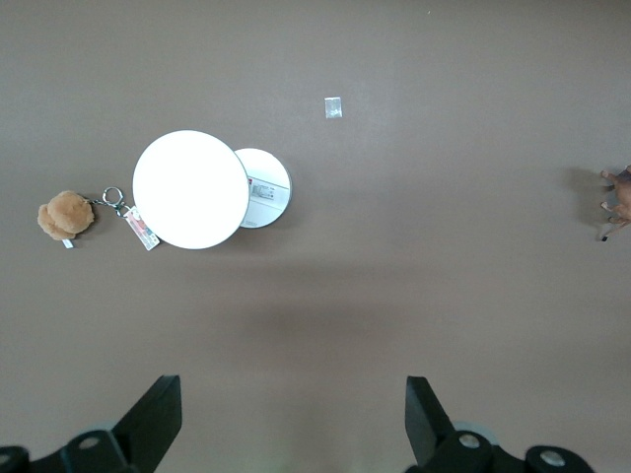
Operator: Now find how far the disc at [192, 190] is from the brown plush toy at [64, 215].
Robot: Going straight from the brown plush toy at [64, 215] to the disc at [192, 190] covers 31.1 cm.
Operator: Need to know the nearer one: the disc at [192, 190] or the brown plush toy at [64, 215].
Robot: From the camera's viewpoint, the closer of the disc at [192, 190] and the brown plush toy at [64, 215] is the disc.
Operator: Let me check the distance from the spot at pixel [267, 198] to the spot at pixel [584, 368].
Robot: The distance separating the spot at pixel [267, 198] and the spot at pixel [584, 368] is roughly 60.0 cm.
